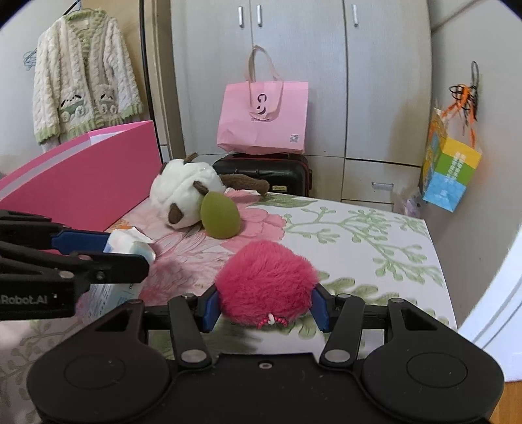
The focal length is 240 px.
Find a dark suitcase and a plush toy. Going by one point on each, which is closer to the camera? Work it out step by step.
Dark suitcase: pixel (287, 173), depth: about 76.7 cm
Plush toy: pixel (265, 284), depth: about 12.0 cm
Comparison: 12.0 < 76.7
Closer: plush toy
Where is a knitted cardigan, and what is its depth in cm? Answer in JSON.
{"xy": [85, 89], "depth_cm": 69.1}
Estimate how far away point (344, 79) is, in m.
0.725
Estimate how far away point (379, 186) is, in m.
0.934
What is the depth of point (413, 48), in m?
0.576
